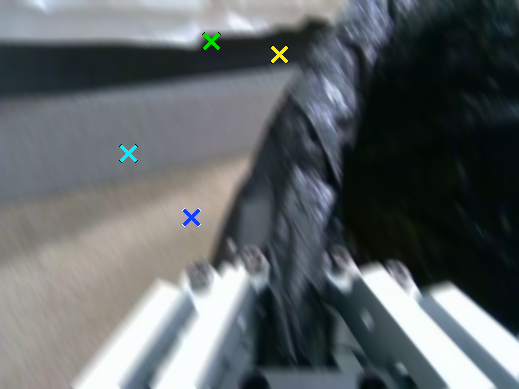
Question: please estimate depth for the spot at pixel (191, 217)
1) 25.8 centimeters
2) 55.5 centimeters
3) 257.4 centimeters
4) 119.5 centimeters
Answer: 2)

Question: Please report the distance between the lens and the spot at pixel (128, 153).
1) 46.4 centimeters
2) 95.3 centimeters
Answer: 1)

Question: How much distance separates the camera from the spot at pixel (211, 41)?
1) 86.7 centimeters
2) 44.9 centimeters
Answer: 2)

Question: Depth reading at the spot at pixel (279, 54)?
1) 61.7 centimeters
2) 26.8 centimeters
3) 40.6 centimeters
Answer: 1)

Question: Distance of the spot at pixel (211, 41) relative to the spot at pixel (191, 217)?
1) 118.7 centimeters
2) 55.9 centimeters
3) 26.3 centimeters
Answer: 3)

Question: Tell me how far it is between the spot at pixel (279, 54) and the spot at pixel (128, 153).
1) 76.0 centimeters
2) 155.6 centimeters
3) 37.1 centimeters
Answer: 3)

